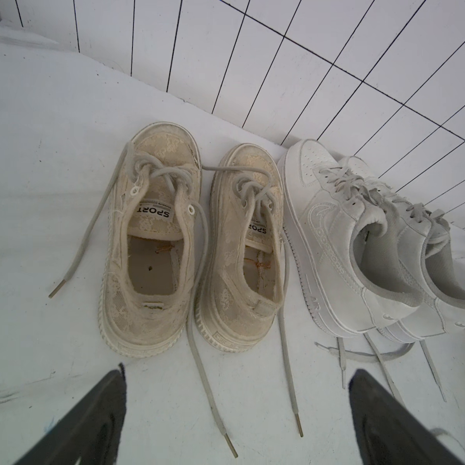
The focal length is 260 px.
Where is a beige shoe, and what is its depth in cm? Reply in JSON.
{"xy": [240, 288], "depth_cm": 21.9}
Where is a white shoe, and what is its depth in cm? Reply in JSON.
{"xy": [359, 294], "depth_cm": 26.5}
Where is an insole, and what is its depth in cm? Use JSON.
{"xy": [153, 255], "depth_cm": 26.1}
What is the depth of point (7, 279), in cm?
22.6
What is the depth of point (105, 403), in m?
0.079
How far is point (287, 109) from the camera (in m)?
0.436
